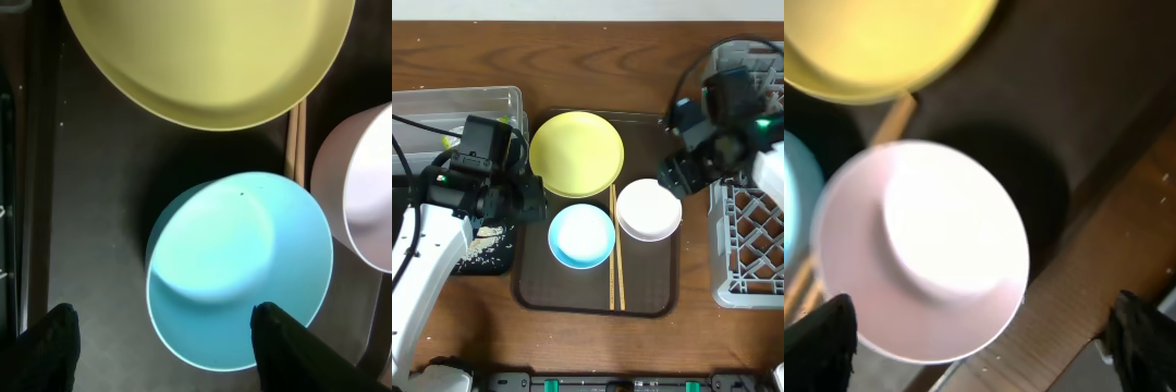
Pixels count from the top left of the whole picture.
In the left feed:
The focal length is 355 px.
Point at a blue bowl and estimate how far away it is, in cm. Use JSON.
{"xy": [236, 262], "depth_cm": 25.2}
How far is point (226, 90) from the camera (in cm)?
22.5
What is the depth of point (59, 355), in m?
0.08
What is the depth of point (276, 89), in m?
0.23
